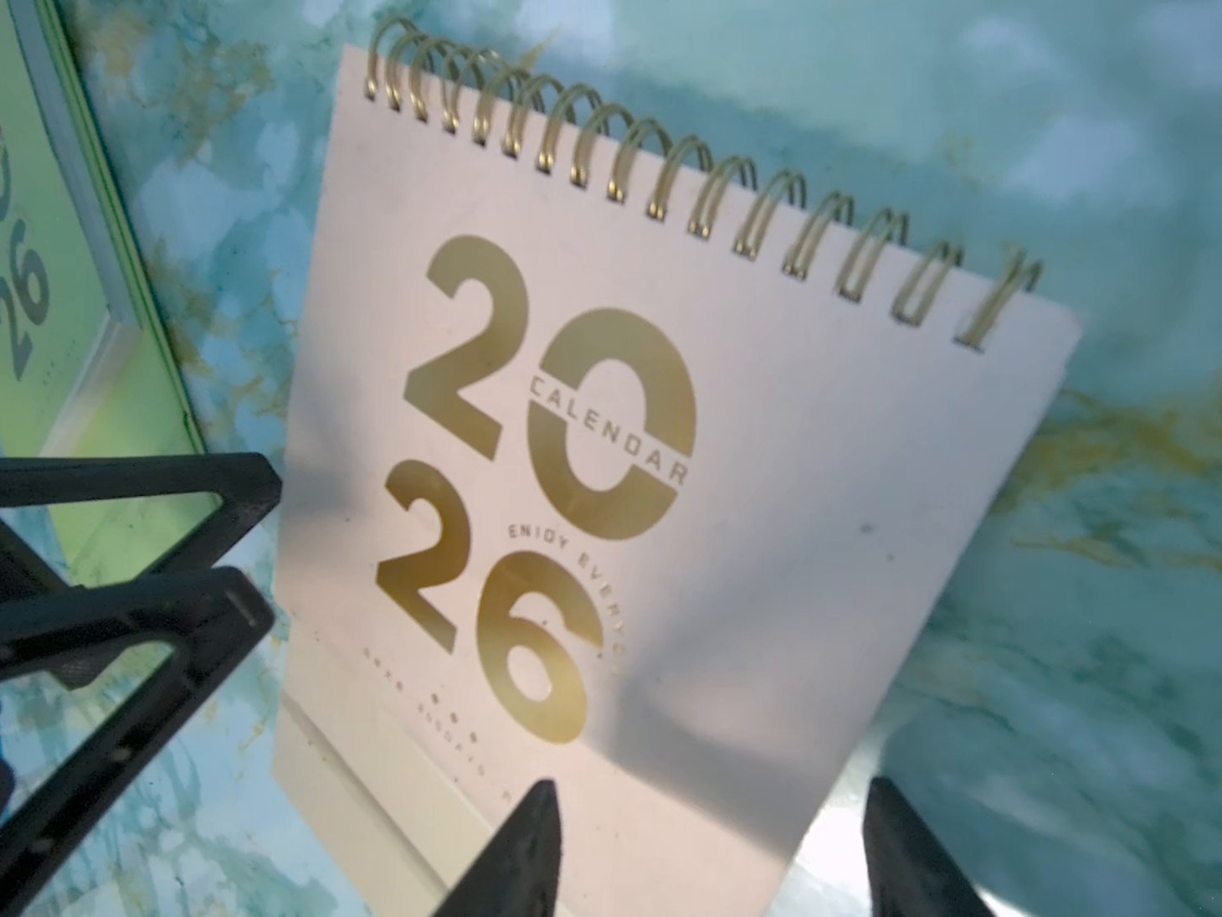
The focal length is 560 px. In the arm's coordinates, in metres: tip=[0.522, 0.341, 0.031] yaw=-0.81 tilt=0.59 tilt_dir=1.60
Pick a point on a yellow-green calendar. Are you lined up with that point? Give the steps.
Yellow-green calendar: at (76, 371)
Spot straight below the gripper: (706, 803)
Error right in the image ~ -0.257 m
Error up in the image ~ 0.082 m
Image right, in the arm's axes = (cos(yaw), sin(yaw)) = (cos(-0.81), sin(-0.81)) = (0.689, -0.724)
Image up, in the arm's axes = (-sin(yaw), cos(yaw)) = (0.724, 0.689)
Move = error right * image right + error up * image up = -0.257 * (0.689, -0.724) + 0.082 * (0.724, 0.689) = (-0.118, 0.243) m
Goal = tip + move = (0.522, 0.341) + (-0.118, 0.243) = (0.404, 0.584) m
Distance to move = sqrt((-0.118)**2 + 0.243**2) = 0.270 m
Lined up (within 0.02 m)? 0.270 >= 0.02, so no
